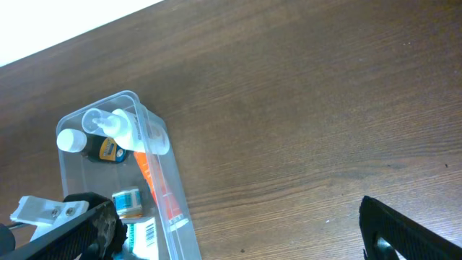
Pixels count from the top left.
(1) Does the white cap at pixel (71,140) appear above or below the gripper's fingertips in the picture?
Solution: Above.
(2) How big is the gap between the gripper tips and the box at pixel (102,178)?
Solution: 39.3 centimetres.
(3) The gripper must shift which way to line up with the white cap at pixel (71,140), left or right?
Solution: Left.
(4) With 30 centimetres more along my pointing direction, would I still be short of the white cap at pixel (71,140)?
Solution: No.
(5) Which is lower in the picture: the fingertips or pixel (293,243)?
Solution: Pixel (293,243).
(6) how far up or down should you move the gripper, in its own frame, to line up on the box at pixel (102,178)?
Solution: Down by 17.9 centimetres.
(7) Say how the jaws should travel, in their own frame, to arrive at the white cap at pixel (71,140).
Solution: Left by 20.9 centimetres, down by 6.9 centimetres, forward by 19.8 centimetres.
